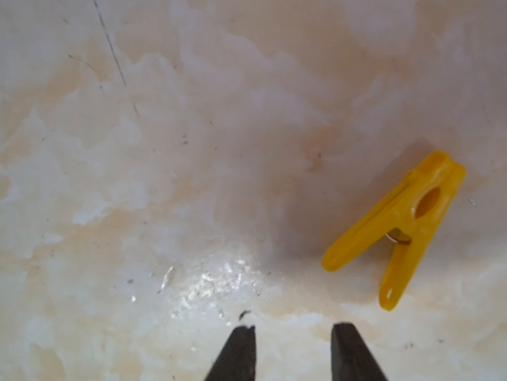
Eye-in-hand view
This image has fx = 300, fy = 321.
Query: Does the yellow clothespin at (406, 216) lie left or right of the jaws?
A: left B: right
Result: B: right
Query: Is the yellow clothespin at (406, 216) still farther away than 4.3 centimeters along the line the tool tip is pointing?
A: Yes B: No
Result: B: No
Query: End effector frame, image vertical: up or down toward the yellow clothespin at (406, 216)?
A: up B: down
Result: A: up
